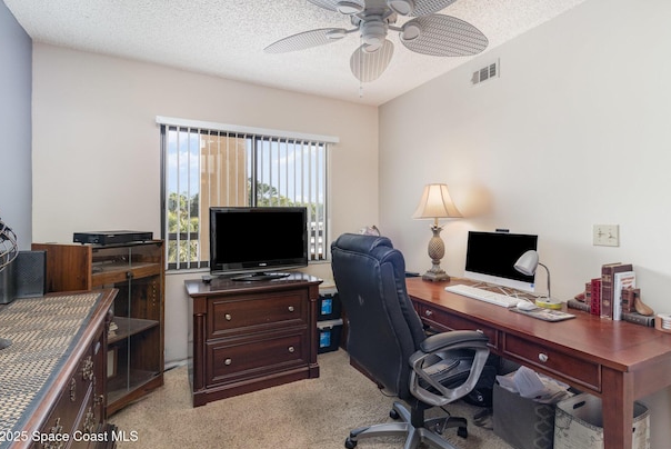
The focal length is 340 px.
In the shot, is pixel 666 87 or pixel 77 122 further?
pixel 77 122

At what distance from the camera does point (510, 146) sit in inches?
93.4

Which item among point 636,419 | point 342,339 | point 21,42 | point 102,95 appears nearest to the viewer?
point 636,419

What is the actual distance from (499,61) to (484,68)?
0.39 feet

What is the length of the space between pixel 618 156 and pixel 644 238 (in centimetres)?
45

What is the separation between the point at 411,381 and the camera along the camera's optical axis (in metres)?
1.54

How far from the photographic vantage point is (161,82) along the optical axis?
9.26ft

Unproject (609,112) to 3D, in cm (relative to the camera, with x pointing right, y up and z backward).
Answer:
(149, 61, -184)

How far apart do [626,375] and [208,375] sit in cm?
229

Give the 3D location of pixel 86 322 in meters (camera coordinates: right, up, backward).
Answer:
(-0.93, -0.37, -1.32)

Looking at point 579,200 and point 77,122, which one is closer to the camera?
point 579,200

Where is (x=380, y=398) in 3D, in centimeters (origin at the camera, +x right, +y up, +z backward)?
(32, -121, -241)

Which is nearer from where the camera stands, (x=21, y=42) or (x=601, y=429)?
(x=601, y=429)

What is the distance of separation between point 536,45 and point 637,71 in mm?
648

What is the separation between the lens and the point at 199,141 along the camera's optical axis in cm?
296

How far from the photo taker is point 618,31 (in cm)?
179

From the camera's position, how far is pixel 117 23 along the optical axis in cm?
220

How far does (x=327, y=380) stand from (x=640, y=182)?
2355mm

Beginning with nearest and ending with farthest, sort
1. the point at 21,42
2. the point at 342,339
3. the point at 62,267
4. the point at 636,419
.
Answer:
the point at 636,419 → the point at 62,267 → the point at 21,42 → the point at 342,339

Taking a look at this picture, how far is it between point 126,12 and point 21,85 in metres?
0.87

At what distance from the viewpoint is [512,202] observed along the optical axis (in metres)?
2.36

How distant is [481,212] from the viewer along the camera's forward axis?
2.60m

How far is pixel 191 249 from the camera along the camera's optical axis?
2958 mm
